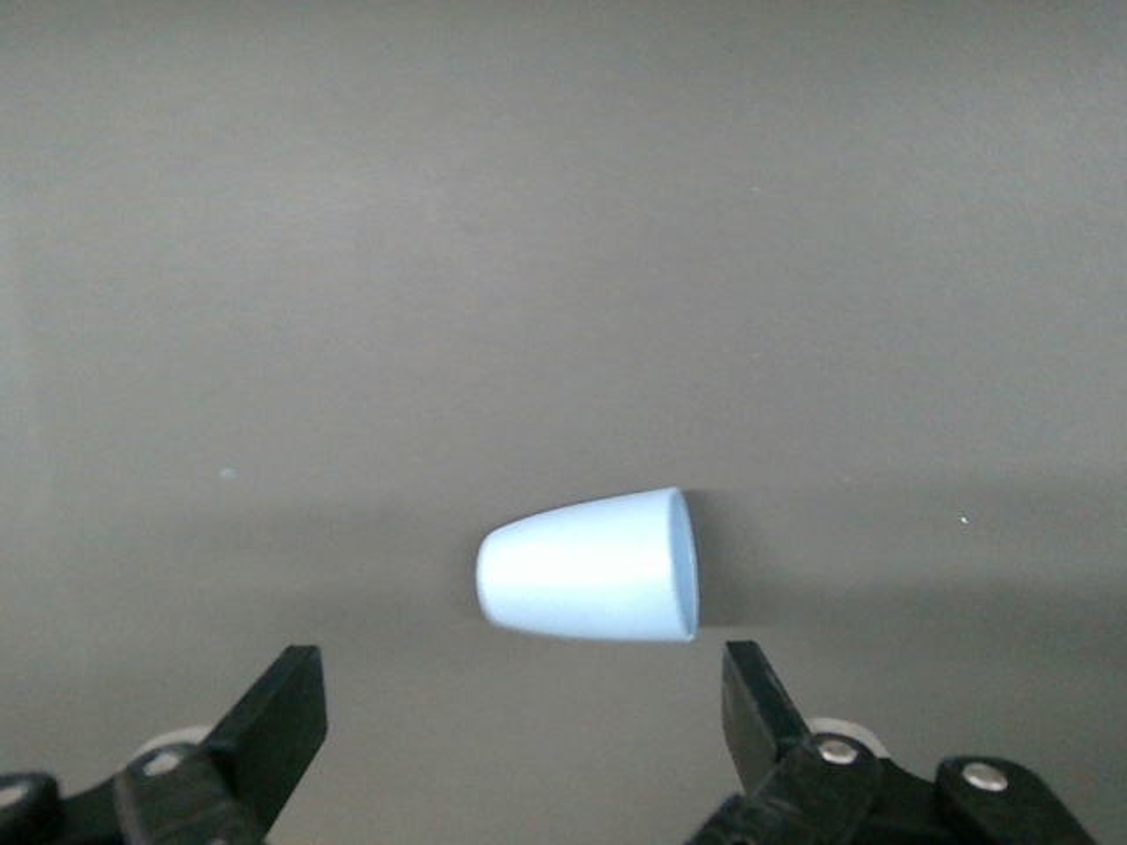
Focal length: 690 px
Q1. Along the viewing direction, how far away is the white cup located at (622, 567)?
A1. 32.6 centimeters

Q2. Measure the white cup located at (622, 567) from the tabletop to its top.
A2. 7.7 centimeters

